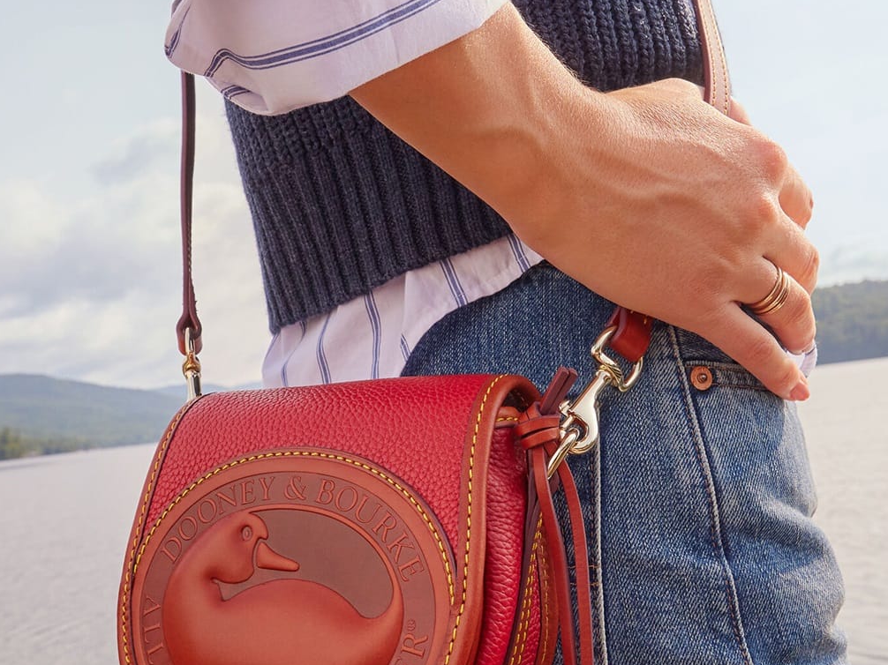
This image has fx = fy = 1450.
Question: Kindly provide the distance between the gold lobster clasp at (590,402) and the spot at (623,563). Answer in centimeters. Roughly is fine.
Answer: 6

Question: Kindly provide the distance between the spot at (584,239) and the spot at (727,611). Answer in centimeters. Roughly is fine.
Answer: 15

Question: Estimate the distance between the camera and the gold lobster clasp at (590,402). Answer in centimeters. Roughly is fine.
Answer: 54

Question: Please tell me the depth of the spot at (562,206) as seen from the camera. Answer in centimeters. Roughly is fine.
Answer: 53

Question: What depth would a depth sensor at the camera report for the spot at (584,239) (centimeters)? Roughly is fine.
Answer: 54

Question: The spot at (623,563) is how far from the camera (centimeters)? Roughly is fine.
Answer: 55

Question: Camera distance of the spot at (727,611) (centimeters)? Roughly is fine.
Answer: 54

